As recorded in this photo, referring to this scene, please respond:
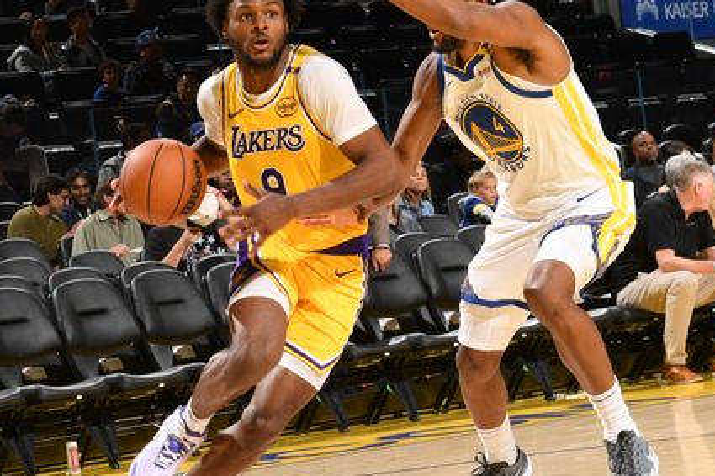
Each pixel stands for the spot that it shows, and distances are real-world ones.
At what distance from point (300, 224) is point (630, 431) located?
1.42 meters

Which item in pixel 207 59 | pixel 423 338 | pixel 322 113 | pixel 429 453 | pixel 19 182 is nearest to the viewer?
pixel 322 113

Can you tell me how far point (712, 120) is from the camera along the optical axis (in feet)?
51.8

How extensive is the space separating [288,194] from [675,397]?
5.32m

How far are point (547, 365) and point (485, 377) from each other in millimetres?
5567

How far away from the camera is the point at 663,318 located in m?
12.0

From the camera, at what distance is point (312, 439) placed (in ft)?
34.7

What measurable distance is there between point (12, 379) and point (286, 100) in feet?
16.4

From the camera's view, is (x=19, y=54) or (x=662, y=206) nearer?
(x=662, y=206)

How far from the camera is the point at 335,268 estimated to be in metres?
5.79

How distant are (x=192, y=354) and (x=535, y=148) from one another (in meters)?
5.04

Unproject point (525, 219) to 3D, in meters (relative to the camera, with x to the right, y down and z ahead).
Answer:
(0.59, -0.07, 6.40)

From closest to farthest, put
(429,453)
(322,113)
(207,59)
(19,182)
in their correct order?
(322,113), (429,453), (19,182), (207,59)

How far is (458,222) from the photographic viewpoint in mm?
13126

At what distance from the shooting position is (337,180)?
5409mm

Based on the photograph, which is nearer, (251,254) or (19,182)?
(251,254)

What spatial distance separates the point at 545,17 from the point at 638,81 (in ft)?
9.57

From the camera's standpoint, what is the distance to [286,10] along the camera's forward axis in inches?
228

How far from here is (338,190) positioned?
5367mm

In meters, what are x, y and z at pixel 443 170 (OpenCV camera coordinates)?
(0.67, -0.52, 14.09)

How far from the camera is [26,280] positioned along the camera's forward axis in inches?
412

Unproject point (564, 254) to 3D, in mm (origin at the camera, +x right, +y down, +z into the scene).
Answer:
(699, 57, 6122)
